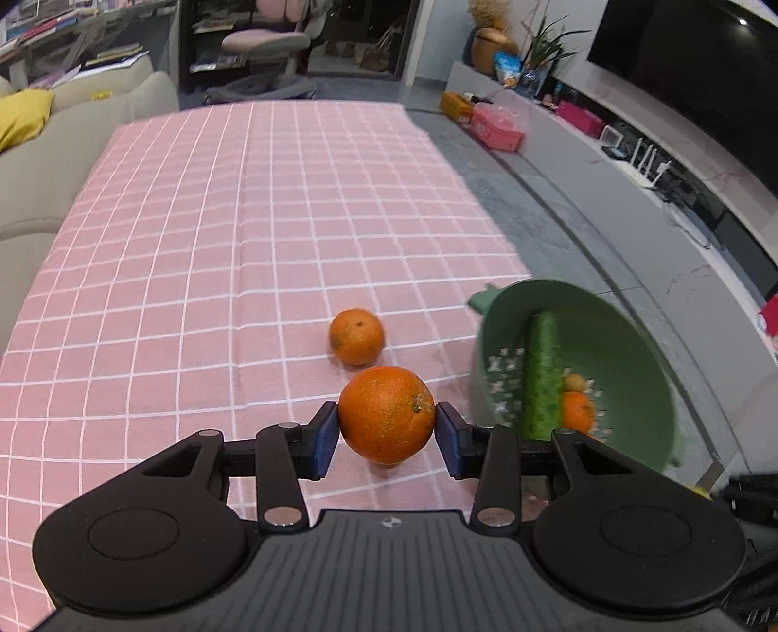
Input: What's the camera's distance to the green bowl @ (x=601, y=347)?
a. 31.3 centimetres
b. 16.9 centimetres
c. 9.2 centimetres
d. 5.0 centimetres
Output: a
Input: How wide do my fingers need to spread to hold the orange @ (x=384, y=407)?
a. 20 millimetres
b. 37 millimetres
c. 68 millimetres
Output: b
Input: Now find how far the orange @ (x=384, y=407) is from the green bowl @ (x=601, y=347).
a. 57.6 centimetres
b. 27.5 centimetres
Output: b
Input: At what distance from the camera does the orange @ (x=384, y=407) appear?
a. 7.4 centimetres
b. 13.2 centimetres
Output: b
